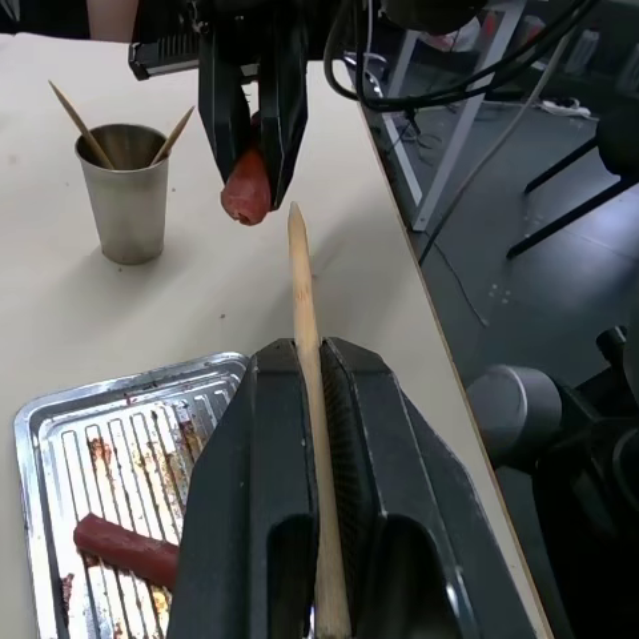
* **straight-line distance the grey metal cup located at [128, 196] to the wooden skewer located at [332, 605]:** 12.5in.
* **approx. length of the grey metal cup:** 3.8in.
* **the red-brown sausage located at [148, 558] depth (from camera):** 9.1in.
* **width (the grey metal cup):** 2.0in.
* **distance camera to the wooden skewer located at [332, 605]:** 2.6in.
